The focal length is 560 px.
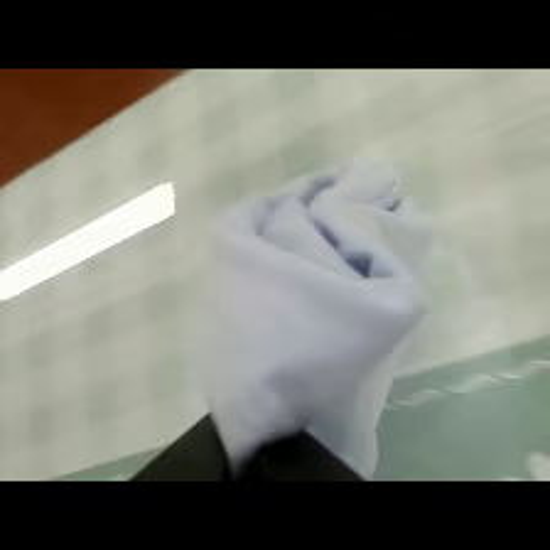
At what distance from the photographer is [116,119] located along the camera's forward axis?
61.1cm

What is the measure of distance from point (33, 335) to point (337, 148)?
36.4 cm

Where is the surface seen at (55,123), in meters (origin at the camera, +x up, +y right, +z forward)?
(0.209, -0.211, 0.649)

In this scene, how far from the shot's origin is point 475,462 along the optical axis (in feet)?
1.192

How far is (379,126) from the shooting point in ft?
1.455

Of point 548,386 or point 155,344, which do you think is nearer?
point 548,386

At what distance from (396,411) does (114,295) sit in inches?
11.48

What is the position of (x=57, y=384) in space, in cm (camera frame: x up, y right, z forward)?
(-7.8, -18.0, 56.1)

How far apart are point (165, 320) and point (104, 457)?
0.137 m

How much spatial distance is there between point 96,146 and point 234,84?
0.565 feet

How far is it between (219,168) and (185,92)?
0.369 feet

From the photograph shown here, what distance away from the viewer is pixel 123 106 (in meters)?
0.608

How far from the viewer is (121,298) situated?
1.785ft

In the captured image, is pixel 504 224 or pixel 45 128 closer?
pixel 504 224

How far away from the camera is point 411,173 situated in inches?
16.61

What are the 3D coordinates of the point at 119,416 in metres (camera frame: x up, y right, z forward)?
(-0.101, -0.109, 0.514)

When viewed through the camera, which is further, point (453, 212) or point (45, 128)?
point (45, 128)

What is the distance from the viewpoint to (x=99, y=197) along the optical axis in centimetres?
59.7

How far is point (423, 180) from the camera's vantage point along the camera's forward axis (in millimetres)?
416

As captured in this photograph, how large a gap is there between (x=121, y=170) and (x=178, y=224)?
11.1 cm

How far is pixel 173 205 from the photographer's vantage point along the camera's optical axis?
0.538m
